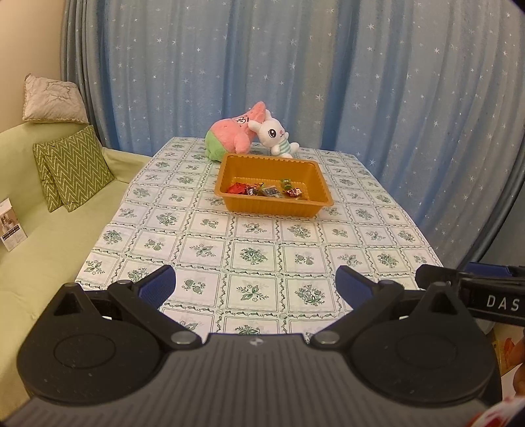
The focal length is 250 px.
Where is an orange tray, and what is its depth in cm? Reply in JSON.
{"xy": [238, 168], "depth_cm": 70.3}
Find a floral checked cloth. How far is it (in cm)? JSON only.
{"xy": [250, 273], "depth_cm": 43.7}
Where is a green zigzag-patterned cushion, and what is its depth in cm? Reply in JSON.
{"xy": [77, 166], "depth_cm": 103.0}
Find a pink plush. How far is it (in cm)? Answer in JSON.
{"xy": [234, 134], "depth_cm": 74.0}
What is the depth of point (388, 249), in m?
0.520
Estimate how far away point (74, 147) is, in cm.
101.6
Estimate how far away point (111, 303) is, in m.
0.078
